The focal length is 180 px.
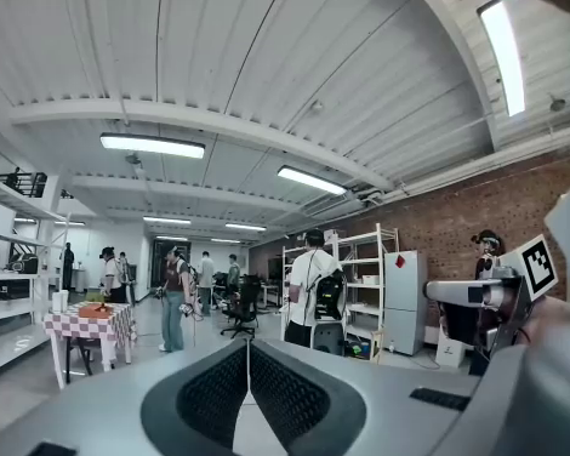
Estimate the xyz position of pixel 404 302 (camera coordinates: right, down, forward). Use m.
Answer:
(1.761, 1.017, 2.357)

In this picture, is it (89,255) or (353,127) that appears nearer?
(353,127)

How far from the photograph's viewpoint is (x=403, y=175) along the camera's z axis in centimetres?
313.4

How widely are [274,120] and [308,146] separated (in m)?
0.560

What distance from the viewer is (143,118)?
1.379 m

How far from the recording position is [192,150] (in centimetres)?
179.6

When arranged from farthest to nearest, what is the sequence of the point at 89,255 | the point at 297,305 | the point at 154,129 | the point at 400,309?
the point at 89,255
the point at 400,309
the point at 154,129
the point at 297,305

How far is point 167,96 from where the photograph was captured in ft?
4.667

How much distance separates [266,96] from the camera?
1659mm

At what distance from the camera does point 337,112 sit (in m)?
1.895

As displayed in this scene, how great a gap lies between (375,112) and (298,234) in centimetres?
383.3

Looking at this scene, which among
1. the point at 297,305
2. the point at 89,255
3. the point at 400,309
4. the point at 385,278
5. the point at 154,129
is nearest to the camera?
the point at 297,305

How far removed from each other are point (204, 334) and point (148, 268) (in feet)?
12.209

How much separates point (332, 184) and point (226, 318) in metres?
3.762

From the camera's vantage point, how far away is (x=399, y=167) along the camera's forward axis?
2.921 meters

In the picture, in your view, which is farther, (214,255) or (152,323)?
(214,255)

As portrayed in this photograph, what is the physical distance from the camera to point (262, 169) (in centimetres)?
302.6

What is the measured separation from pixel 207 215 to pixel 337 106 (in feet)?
13.934

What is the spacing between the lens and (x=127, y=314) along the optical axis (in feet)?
4.652

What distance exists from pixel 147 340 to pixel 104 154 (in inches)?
120.54

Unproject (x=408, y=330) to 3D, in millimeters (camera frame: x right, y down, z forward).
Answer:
(1805, 1378, 2191)

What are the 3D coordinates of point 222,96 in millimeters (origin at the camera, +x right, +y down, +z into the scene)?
(-569, -1345, 1584)

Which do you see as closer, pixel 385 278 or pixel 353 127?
pixel 353 127
